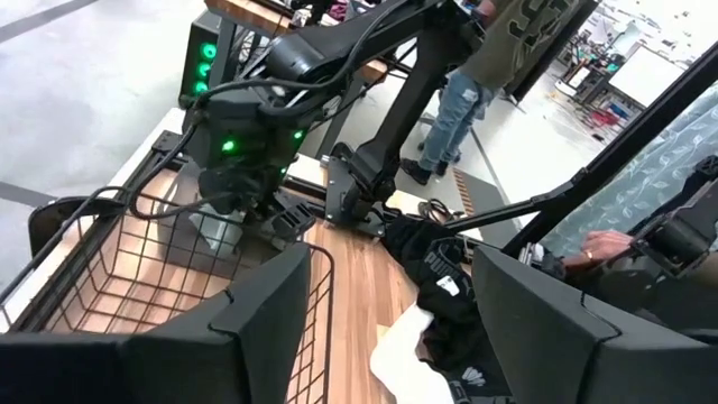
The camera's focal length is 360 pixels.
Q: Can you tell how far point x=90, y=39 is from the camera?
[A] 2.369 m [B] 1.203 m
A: [A] 2.369 m
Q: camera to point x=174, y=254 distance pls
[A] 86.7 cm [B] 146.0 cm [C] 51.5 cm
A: [C] 51.5 cm
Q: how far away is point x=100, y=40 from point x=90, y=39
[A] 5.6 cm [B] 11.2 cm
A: [A] 5.6 cm
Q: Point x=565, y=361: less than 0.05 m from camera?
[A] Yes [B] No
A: [B] No
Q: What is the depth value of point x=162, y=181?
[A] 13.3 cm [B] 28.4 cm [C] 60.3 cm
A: [C] 60.3 cm
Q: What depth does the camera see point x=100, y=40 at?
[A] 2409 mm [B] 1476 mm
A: [A] 2409 mm
